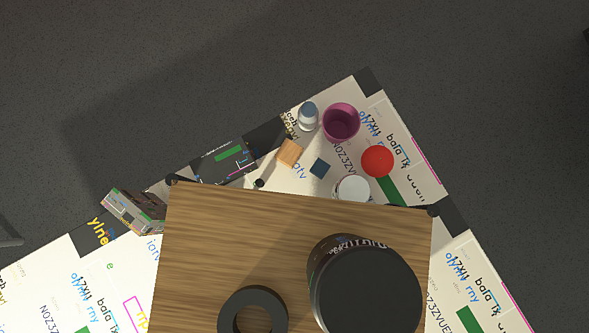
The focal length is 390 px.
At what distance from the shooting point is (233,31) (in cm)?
162.3

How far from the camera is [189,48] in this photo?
1616 millimetres

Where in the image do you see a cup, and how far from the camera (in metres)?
[340,122], 0.870 metres

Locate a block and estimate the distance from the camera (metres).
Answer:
(289, 153), 0.825 metres

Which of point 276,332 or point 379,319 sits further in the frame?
point 276,332

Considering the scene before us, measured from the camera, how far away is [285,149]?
0.827 metres

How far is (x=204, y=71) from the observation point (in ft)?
5.255

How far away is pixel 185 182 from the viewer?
34.4 cm

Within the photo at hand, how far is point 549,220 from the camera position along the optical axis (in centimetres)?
150.8

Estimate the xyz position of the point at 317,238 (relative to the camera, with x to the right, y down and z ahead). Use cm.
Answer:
(2.0, 6.2, 33.7)

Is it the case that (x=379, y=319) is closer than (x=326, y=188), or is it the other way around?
(x=379, y=319)

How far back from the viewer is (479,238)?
59.16 inches

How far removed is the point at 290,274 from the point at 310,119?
0.483 m

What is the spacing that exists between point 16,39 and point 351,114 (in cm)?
158.6

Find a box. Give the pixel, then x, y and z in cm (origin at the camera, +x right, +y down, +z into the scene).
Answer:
[224, 163], at (-14.2, -0.6, 79.0)

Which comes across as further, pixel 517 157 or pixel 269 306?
pixel 517 157

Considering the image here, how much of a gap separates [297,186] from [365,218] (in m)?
0.521

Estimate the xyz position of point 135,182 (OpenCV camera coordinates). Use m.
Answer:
(-0.635, 0.062, 1.546)

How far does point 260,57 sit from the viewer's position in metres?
1.607

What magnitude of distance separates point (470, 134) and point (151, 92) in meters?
1.304
